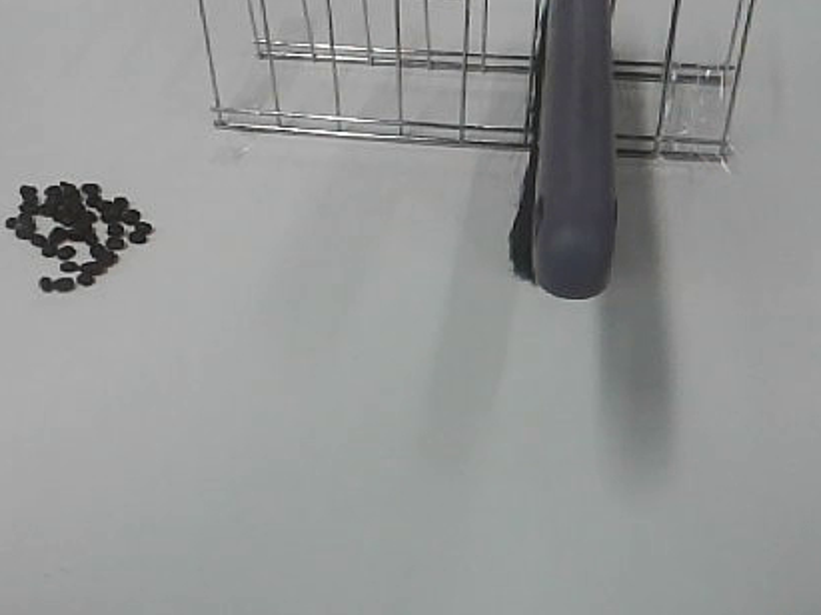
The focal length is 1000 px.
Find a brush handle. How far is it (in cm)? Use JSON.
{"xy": [574, 226], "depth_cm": 32.7}
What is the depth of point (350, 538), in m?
0.407
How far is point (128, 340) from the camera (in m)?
0.485
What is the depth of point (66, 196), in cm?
55.6
